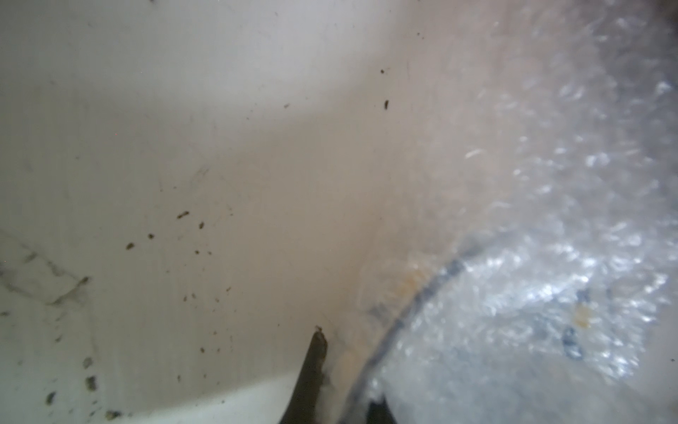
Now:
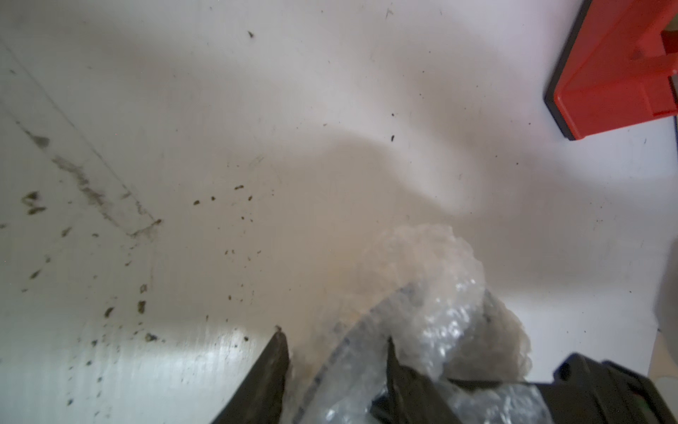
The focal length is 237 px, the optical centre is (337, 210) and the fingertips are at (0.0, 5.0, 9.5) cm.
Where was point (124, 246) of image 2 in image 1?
[48, 319]
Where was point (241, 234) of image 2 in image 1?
[199, 273]
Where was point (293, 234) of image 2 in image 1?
[270, 258]
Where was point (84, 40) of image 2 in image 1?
out of view
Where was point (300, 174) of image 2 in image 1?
[264, 179]
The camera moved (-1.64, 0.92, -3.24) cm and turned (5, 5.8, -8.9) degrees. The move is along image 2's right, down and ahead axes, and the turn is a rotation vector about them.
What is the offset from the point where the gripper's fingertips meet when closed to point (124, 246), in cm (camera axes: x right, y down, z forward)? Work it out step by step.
Match in image 1: (48, 319)
Lens distortion: small
Without the rotation = (48, 319) rotated by (-5, -5.8, 8.9) degrees = (-54, 306)
Parallax in x = -54 - 124 = -178 px
Pixels from centre = -54 - 337 = -391 px
Depth = (focal length * move right - pixels from centre * move ahead) / parallax = (237 * (-1.64) - (-391) * (-3.24)) / (-178) = (-388.68 - 1266.84) / (-178) = -1655.52 / (-178) = 9.3 cm
Right of the camera = (x - centre x) * depth / focal length = (124 - 337) * 9.3 / 237 = -8.4 cm
Down from the camera = (y - centre y) * depth / focal length = (246 - 210) * 9.3 / 237 = 1.4 cm
From the fingertips = (right, down, depth) - fingertips = (-8.4, 1.4, 9.3) - (0.0, 5.0, 9.5) = (-8.4, -3.6, -0.2) cm
If I closed now, would that point be between the fingertips? no
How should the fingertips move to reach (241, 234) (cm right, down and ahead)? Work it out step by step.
Match in image 1: (199, 273)
Lens distortion: small
Without the rotation = (199, 273) rotated by (-5, -5.8, 8.9) degrees = (150, 275)
Parallax in x = 150 - 241 = -91 px
Pixels from centre = 150 - 337 = -187 px
Depth = (focal length * move right - pixels from centre * move ahead) / parallax = (237 * (-1.64) - (-187) * (-3.24)) / (-91) = (-388.68 - 605.88) / (-91) = -994.56 / (-91) = 10.9 cm
Right of the camera = (x - centre x) * depth / focal length = (241 - 337) * 10.9 / 237 = -4.4 cm
Down from the camera = (y - centre y) * depth / focal length = (234 - 210) * 10.9 / 237 = 1.1 cm
From the fingertips = (right, down, depth) - fingertips = (-4.4, 1.1, 10.9) - (0.0, 5.0, 9.5) = (-4.4, -3.9, 1.4) cm
If I closed now, would that point be between the fingertips? no
